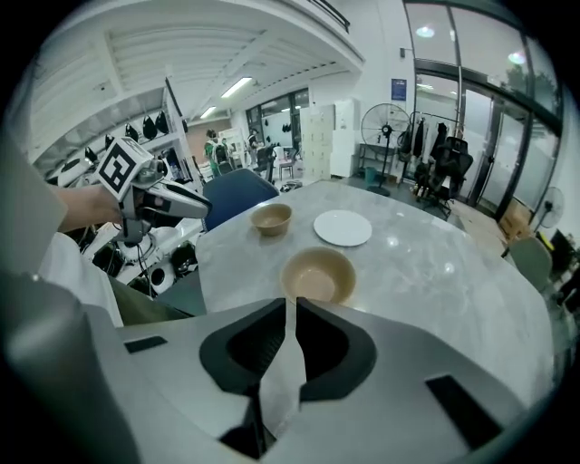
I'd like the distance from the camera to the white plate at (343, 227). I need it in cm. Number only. 35.1
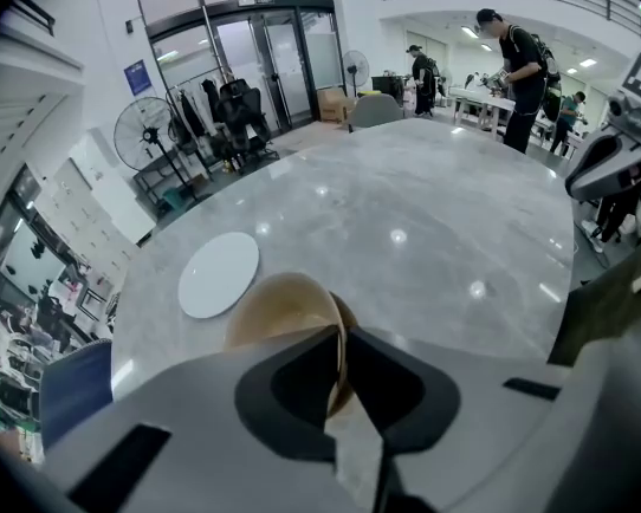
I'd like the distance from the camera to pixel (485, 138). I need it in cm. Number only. 38.2
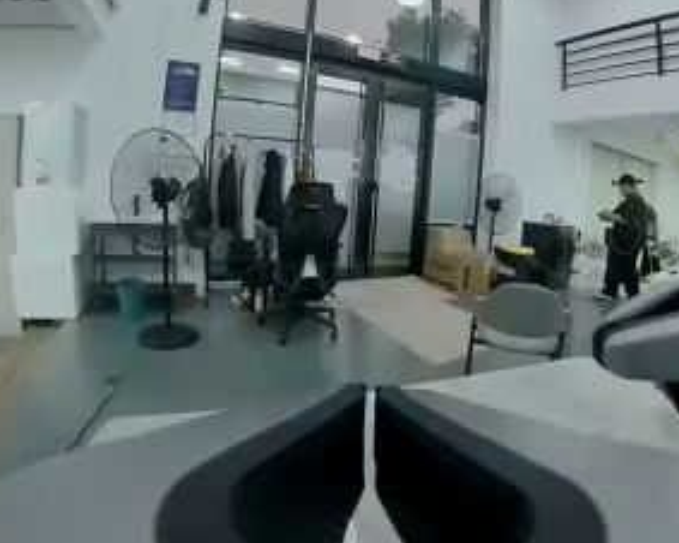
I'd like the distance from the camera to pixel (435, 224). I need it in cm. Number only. 460.0
